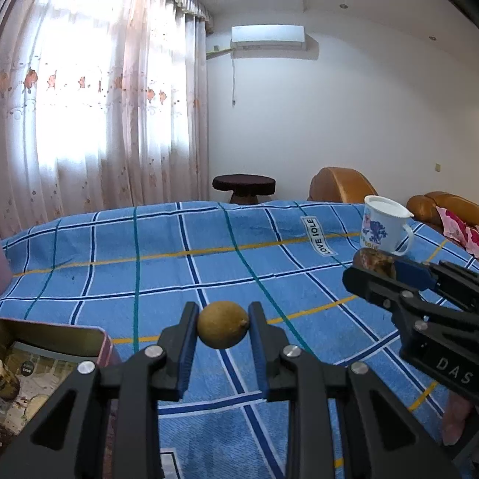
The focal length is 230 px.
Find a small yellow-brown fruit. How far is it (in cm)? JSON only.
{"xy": [222, 323], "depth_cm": 10.2}
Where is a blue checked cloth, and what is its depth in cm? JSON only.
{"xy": [123, 272], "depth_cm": 30.3}
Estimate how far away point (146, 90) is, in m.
1.235
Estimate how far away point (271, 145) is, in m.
2.246
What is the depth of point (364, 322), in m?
0.211
